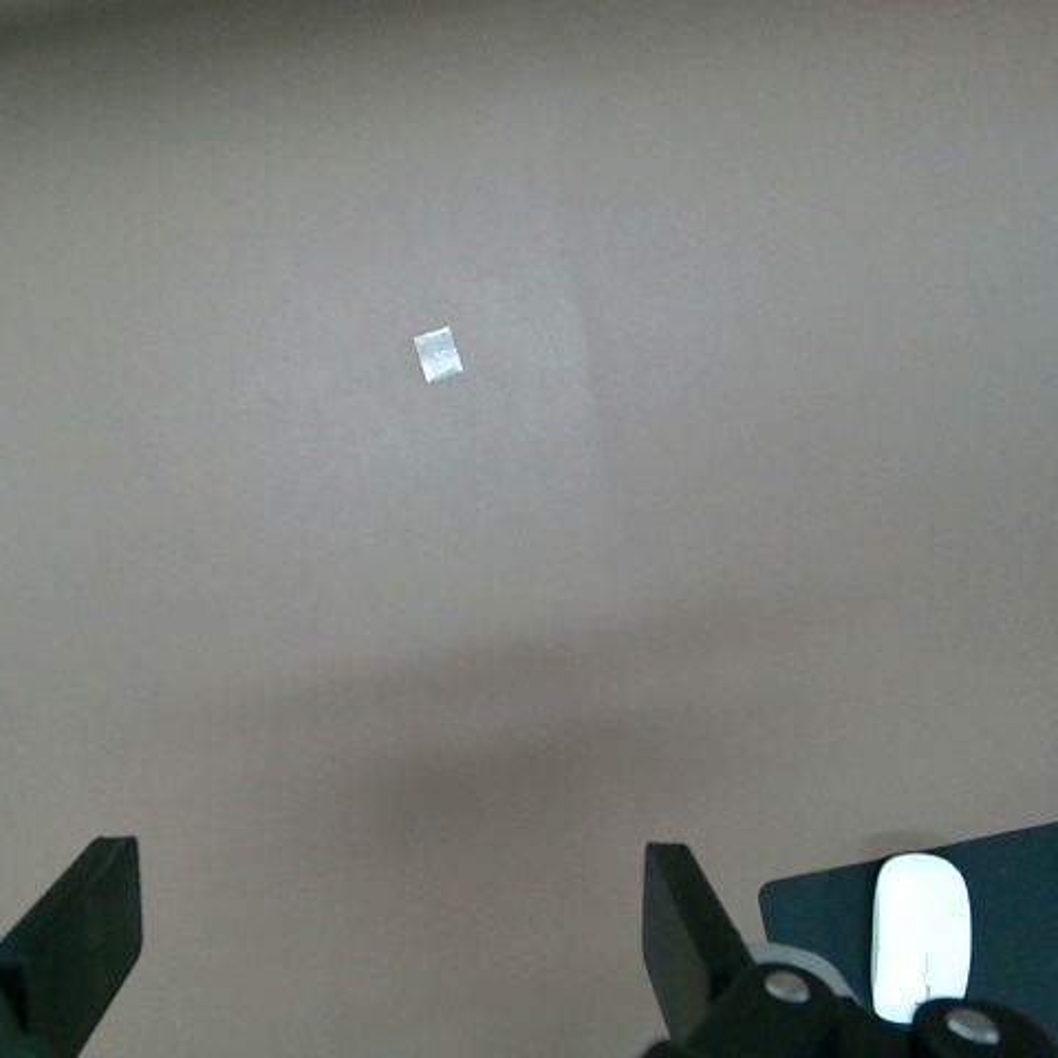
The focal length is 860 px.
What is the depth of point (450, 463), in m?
0.542
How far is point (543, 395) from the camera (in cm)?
53.7
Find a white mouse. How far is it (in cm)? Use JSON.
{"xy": [922, 898], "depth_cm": 53.4}
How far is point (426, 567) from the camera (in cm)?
54.7
